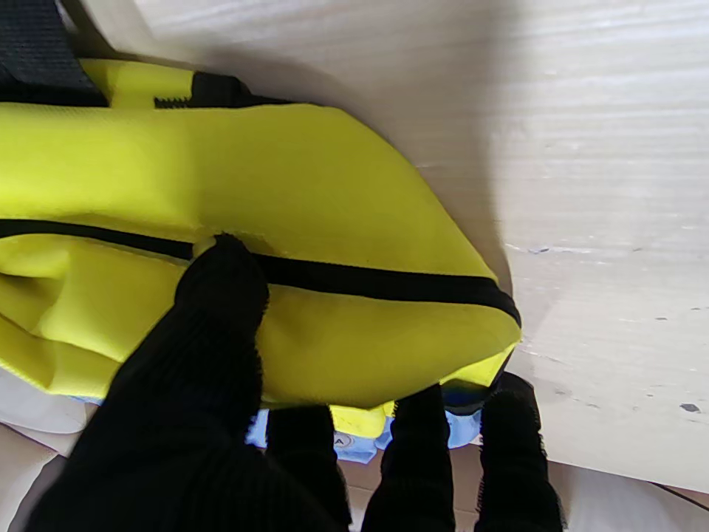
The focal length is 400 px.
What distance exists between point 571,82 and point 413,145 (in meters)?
0.042

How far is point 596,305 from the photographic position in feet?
0.575

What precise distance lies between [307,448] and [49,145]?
11.7 centimetres

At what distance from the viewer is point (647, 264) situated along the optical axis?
0.477ft

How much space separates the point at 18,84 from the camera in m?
0.115

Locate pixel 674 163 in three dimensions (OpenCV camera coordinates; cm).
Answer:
(8.2, -2.6, 10.9)

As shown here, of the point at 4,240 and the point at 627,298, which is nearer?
the point at 4,240

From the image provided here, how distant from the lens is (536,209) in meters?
0.135

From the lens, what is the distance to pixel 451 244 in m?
0.121

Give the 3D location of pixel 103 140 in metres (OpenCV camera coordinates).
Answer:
(-0.071, -0.035, 0.109)

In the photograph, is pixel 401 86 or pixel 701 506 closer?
pixel 401 86

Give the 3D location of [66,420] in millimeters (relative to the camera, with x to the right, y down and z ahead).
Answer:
(-591, 318, 780)

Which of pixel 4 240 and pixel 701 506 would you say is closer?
pixel 4 240

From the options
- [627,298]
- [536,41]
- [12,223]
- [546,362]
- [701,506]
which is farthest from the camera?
[701,506]

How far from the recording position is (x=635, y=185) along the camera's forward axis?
0.387 ft

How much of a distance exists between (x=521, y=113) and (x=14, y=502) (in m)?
1.046

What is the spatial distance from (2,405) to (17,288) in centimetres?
100.0

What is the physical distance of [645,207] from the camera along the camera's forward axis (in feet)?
0.407

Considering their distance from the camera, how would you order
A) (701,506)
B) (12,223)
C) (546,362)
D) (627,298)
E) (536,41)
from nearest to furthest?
(536,41) → (12,223) → (627,298) → (546,362) → (701,506)

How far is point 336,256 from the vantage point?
4.66 inches

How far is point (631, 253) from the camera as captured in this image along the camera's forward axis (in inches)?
5.60

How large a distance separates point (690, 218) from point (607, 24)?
0.230 ft

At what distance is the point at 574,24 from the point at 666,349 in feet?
0.556
